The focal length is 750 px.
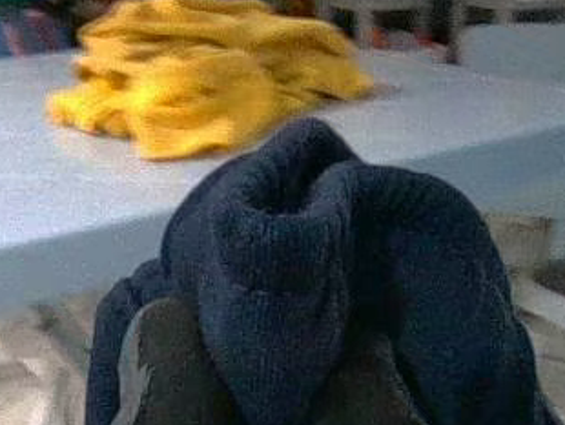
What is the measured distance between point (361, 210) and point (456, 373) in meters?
0.025

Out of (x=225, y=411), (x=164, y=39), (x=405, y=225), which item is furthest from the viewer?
(x=164, y=39)

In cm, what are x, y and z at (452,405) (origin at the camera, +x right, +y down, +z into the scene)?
(2.1, 2.5, 9.5)

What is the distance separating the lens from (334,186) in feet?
0.275

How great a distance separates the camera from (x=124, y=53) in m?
0.578

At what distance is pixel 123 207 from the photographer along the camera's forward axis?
45.4cm

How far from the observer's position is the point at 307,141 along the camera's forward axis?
90 mm

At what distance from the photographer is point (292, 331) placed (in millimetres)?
69

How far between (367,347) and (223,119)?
48.2cm

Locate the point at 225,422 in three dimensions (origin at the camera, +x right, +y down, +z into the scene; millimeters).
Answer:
(-5, 19, 66)

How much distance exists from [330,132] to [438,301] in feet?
0.080

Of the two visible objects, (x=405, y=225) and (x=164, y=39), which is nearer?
(x=405, y=225)

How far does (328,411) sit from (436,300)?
0.092 feet

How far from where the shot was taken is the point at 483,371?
9.6cm

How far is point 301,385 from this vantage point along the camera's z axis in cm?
6.9

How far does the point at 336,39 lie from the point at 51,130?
0.869 feet

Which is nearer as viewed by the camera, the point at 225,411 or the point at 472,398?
the point at 225,411

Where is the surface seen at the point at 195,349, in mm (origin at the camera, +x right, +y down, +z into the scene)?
(-9, 14, 73)

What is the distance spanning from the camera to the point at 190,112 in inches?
21.71

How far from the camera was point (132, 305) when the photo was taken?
0.110 metres

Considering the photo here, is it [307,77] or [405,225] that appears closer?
[405,225]

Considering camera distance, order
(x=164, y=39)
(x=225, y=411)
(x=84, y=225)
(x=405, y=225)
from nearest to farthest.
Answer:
(x=225, y=411) < (x=405, y=225) < (x=84, y=225) < (x=164, y=39)

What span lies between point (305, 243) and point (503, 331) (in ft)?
0.130
